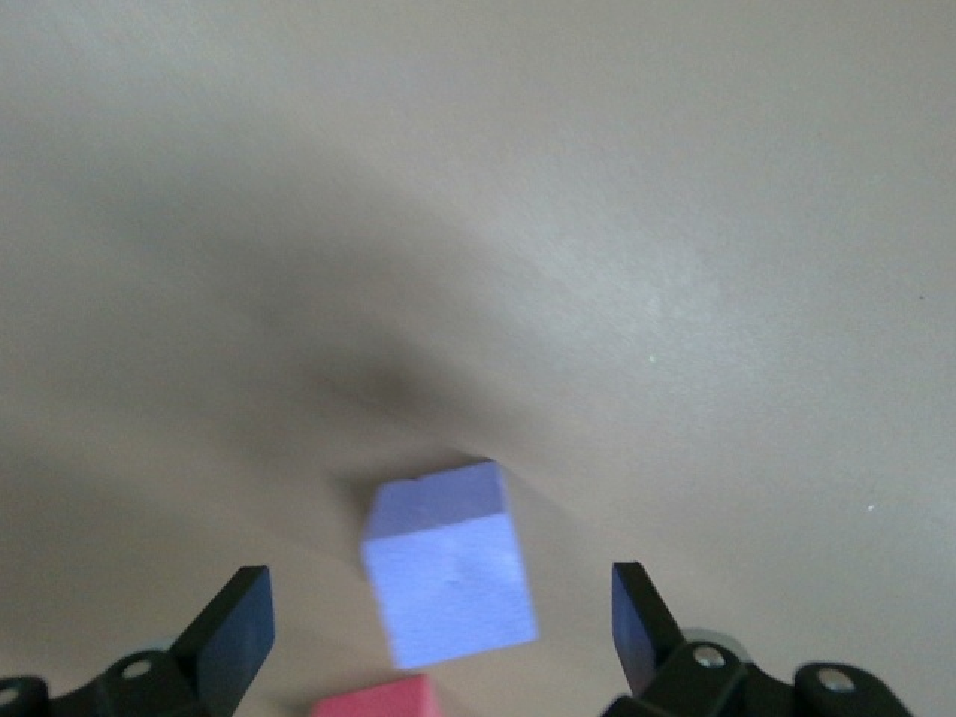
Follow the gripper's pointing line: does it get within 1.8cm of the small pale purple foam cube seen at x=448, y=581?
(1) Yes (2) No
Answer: (2)
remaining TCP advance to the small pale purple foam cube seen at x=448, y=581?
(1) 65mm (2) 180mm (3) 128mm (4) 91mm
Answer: (1)
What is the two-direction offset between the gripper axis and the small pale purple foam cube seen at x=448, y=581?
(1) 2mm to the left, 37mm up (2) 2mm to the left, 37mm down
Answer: (2)
